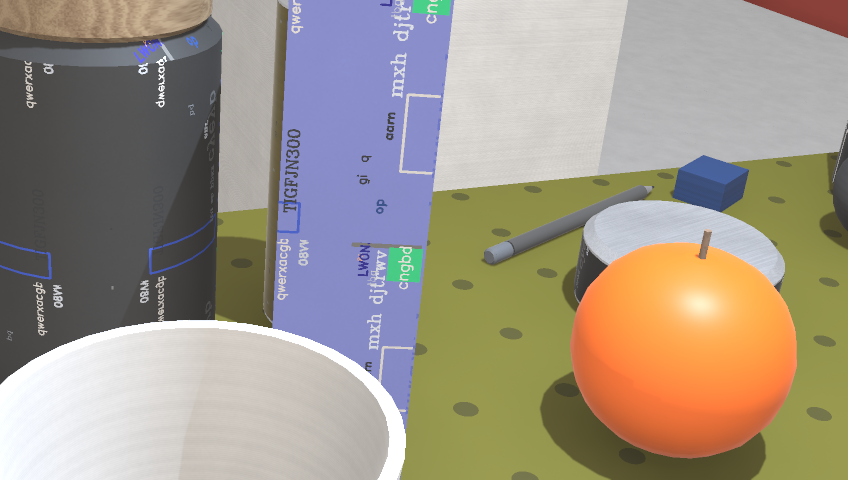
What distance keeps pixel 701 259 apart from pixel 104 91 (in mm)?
199

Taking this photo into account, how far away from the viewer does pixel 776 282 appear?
47.0cm

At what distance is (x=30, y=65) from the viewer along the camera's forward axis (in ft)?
1.030

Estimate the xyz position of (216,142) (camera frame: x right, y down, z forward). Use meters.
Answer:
(-0.065, -0.030, 0.362)

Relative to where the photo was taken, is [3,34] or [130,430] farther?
[3,34]

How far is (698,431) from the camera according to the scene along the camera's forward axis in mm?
376

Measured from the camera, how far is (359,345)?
315mm

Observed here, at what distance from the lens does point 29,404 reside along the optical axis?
0.221 meters

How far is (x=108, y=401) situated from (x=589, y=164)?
1669 mm

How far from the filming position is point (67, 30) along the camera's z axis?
1.026ft

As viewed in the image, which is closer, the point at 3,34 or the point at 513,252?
the point at 3,34

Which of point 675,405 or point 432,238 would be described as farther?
point 432,238

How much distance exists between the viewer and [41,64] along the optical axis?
1.028 feet

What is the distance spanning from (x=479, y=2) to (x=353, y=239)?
139.4cm

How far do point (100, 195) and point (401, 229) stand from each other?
92mm

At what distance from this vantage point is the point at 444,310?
1.594ft

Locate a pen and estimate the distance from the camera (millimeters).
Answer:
(560, 226), 559 millimeters

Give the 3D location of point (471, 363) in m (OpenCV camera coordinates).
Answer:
(0.018, 0.048, 0.450)
